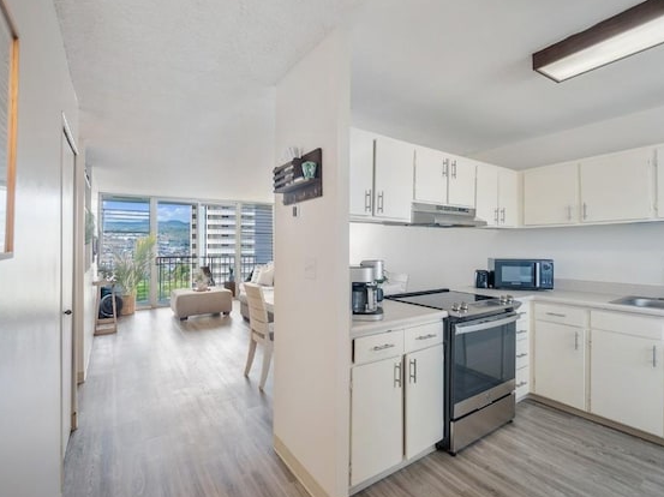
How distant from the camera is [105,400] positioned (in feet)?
9.44

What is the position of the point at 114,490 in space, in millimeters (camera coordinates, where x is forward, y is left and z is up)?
(1845, 1185, -1319)

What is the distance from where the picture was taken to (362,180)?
215 centimetres

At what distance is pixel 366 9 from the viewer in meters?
1.58

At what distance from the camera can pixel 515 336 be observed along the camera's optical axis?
270 centimetres

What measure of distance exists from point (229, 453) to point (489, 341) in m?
1.93

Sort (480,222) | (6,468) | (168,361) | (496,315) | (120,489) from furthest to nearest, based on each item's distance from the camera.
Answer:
(168,361) > (480,222) > (496,315) > (120,489) > (6,468)

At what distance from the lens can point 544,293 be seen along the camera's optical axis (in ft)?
9.89

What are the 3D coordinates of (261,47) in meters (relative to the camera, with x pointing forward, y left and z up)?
(1.81, 0.39, 1.11)

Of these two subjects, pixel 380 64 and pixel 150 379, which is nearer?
pixel 380 64

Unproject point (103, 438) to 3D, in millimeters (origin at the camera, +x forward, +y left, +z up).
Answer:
(2328, 1573, -1311)

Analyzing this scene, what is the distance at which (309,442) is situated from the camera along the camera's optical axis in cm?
187

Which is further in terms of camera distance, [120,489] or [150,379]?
[150,379]

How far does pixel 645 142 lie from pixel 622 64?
3.59 feet

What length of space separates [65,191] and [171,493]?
1.84 metres

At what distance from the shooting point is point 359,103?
2.64m

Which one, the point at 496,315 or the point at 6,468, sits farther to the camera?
the point at 496,315

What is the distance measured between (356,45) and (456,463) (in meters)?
2.58

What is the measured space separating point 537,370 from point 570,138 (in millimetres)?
2227

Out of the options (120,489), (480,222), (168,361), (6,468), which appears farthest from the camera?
(168,361)

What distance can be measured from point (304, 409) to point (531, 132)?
131 inches

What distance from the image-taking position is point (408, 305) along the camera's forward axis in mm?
2454

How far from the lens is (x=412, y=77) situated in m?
2.21
